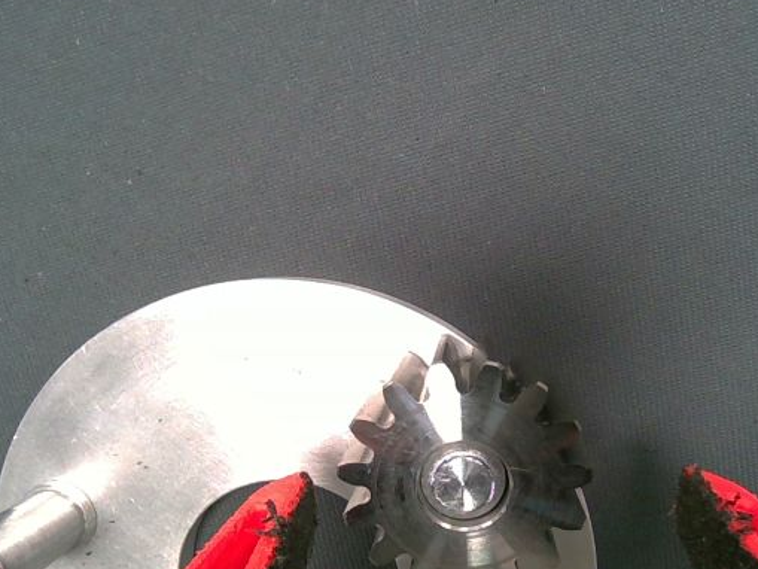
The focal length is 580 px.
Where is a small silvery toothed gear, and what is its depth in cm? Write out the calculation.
Position in the image: (457, 463)
Endpoints: (358, 414), (551, 529)
Size in pixels = √((551 − 358)² + (529 − 414)²) = 225 px
Physical size ≈ 3.7 cm
Depth = focal length × physical size / size in pixels = 580 × 3.7 / 225 = 9.5 cm
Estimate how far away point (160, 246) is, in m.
0.124
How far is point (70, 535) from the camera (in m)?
0.119
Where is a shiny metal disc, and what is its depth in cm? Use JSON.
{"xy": [225, 388], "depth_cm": 11.9}
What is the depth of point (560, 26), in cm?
11.4
